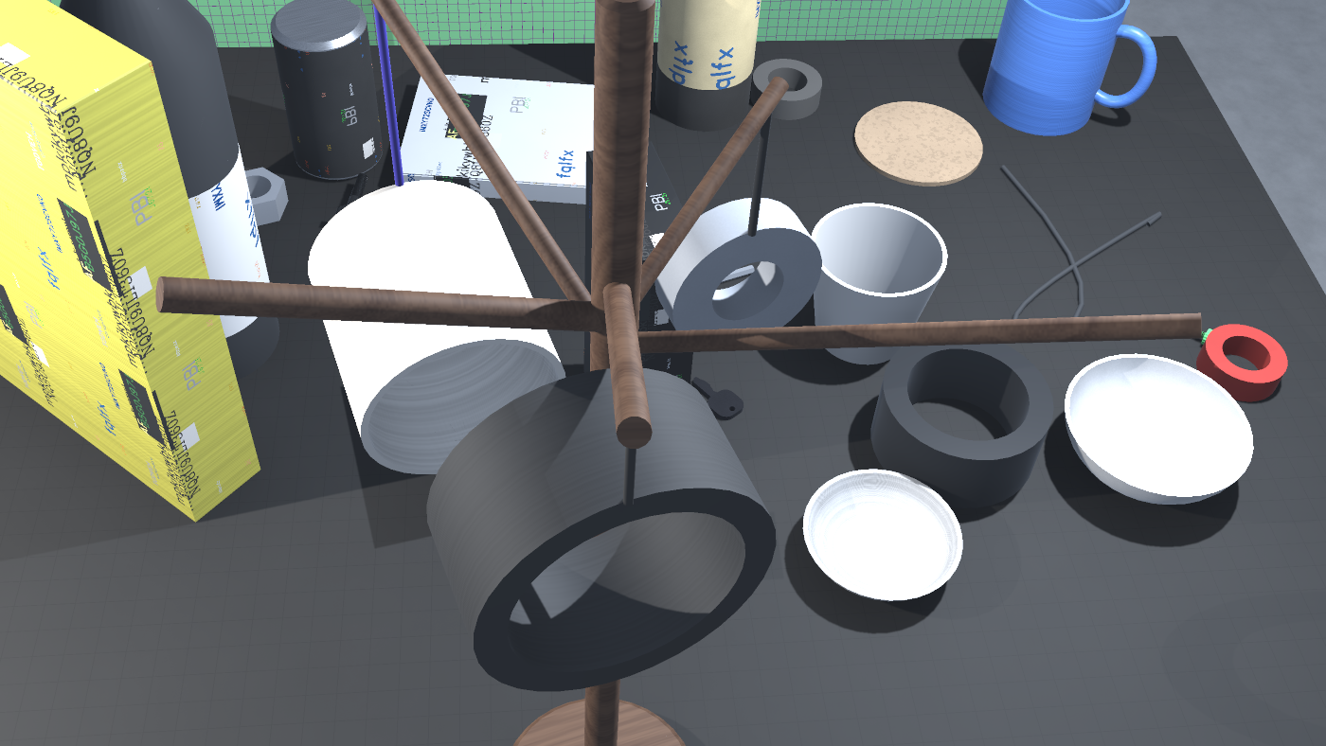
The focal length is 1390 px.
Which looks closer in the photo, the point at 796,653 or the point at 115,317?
the point at 115,317

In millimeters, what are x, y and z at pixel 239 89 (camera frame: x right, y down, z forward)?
(-338, -226, 1111)

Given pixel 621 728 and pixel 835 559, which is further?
pixel 835 559

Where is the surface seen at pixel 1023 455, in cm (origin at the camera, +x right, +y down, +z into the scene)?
(21.7, 5.0, 84.1)

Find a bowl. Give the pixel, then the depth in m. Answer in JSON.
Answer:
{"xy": [883, 535], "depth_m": 0.845}

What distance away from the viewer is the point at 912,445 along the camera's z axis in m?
0.85

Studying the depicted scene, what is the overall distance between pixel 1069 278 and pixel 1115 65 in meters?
0.28

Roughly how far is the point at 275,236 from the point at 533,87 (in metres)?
0.24

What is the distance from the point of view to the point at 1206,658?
0.80 m

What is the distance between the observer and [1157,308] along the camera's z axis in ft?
3.27

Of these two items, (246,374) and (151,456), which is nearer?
(151,456)

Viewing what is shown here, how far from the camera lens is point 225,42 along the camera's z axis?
1.42 meters

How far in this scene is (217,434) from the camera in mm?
807

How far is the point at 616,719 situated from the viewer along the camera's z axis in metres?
0.66

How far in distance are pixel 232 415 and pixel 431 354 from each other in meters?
0.34

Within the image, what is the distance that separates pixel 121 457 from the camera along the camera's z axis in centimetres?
84.5

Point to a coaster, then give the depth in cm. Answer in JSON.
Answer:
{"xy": [918, 144], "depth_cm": 110.0}

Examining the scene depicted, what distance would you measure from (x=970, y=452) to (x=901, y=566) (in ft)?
0.26

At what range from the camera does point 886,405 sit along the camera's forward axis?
860mm
